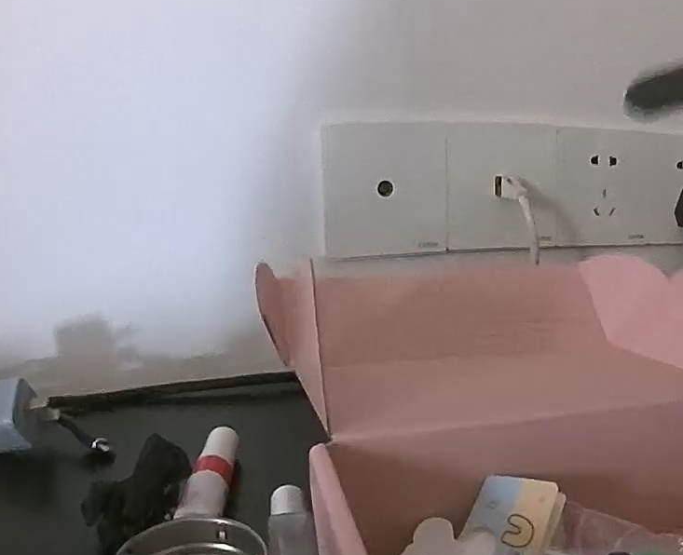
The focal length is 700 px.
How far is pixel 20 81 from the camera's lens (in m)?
0.392

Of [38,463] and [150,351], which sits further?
[150,351]

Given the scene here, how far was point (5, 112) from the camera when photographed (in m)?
0.393

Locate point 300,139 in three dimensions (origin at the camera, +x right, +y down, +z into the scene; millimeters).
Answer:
(-26, -89, 440)

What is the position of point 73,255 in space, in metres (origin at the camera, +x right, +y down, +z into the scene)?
(-0.168, -0.018, 0.419)

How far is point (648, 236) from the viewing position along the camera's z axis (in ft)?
1.666

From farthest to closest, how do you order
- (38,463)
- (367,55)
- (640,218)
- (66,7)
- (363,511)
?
(640,218)
(367,55)
(66,7)
(38,463)
(363,511)

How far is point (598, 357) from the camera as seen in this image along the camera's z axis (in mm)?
289

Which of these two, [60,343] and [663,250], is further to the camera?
[663,250]

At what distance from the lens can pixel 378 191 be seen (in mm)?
453

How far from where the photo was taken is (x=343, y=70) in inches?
17.28

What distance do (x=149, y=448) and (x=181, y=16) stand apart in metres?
0.279

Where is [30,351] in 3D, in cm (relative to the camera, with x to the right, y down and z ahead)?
(-20.2, 4.2, 41.9)

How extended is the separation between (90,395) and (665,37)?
0.489 metres

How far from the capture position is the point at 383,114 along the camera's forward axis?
1.475 feet

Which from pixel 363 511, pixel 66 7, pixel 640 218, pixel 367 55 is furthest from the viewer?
pixel 640 218

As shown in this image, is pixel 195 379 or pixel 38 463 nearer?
pixel 38 463

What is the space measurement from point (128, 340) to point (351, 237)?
15.8 centimetres

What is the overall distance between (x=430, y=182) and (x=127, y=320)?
21.6 cm

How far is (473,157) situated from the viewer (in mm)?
465

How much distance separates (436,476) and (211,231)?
10.43 inches

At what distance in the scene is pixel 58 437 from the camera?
0.348 m

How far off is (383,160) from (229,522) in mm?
278
